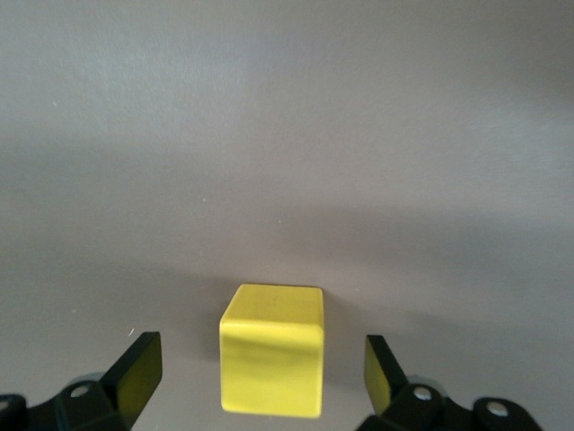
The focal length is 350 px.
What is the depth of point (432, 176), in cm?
19.2
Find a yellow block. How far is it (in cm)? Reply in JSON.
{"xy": [272, 328], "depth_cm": 16.6}
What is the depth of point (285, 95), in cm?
19.0
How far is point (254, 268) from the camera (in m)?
0.210
